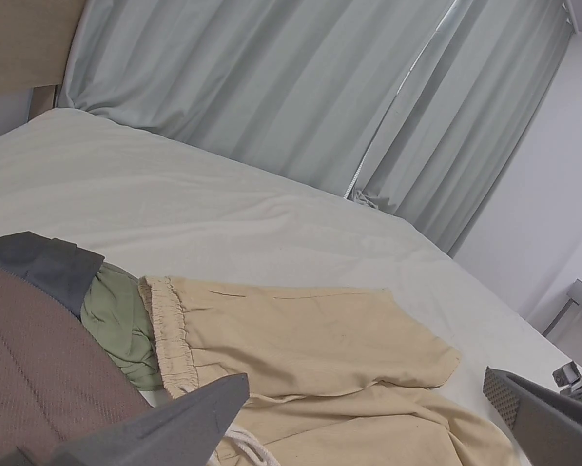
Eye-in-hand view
Tell me which of the point at (329, 24) and the point at (407, 326) is more distant from the lens. point at (329, 24)
What's the length of the vector from the point at (410, 36) to the point at (329, 24)? I need it in centimetres. Round it. Leave out the unit. 45
Please identify which of the point at (511, 102) and the point at (410, 36) is nearest the camera. point at (410, 36)
